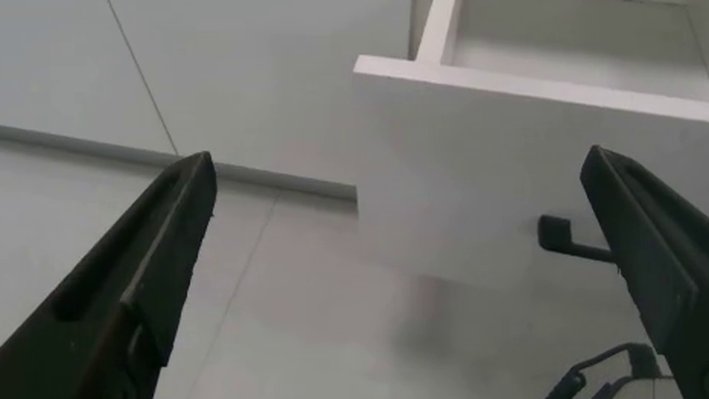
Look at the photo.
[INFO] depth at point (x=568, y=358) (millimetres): 713
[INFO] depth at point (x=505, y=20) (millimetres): 614
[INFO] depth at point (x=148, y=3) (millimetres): 610
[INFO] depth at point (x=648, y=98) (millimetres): 271
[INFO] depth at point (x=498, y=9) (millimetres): 627
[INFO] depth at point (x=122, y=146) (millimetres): 911
